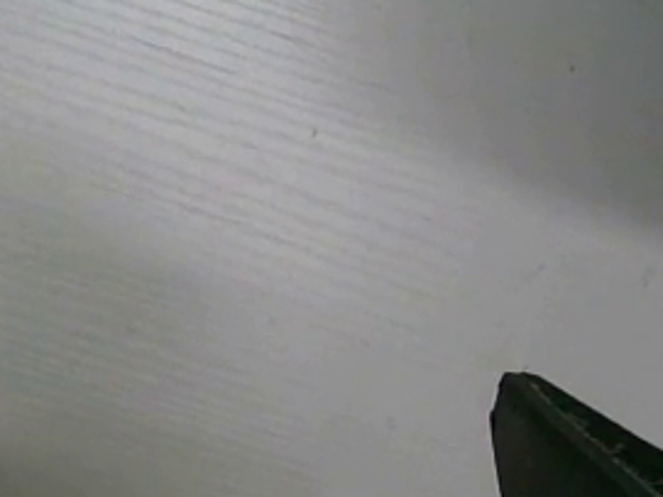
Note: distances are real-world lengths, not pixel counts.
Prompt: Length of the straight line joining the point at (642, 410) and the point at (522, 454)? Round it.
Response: The distance is about 21 centimeters.

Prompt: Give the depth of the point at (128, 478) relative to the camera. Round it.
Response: Approximately 28 centimeters.

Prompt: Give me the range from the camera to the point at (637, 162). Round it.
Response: About 32 centimeters from the camera.

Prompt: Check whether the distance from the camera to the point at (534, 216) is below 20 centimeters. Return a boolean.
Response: false

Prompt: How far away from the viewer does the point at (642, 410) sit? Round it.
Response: The depth is 33 centimeters.

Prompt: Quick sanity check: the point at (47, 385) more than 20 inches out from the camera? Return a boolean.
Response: false

